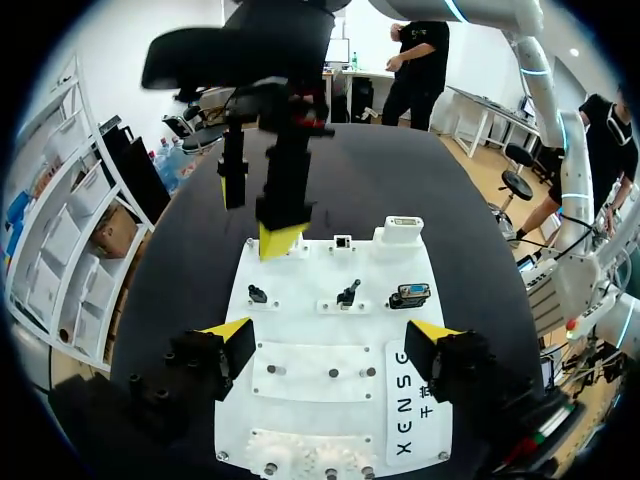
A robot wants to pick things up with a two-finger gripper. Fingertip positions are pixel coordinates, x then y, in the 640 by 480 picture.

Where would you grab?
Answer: [[331, 291], [364, 303]]

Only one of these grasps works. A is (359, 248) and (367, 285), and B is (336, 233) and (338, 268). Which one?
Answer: B

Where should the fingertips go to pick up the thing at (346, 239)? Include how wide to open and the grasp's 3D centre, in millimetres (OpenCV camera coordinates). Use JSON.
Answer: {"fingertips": [[325, 249], [359, 249]], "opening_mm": 44, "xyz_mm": [17, 7, 274]}

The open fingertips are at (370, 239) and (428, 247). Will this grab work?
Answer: Yes

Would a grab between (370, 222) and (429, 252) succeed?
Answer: Yes

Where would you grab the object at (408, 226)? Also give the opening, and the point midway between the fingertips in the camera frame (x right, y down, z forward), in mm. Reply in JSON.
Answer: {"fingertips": [[364, 232], [431, 243]], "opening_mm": 88, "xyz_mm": [86, -8, 252]}

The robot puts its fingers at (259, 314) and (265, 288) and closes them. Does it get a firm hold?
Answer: Yes

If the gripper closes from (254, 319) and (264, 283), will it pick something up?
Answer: Yes

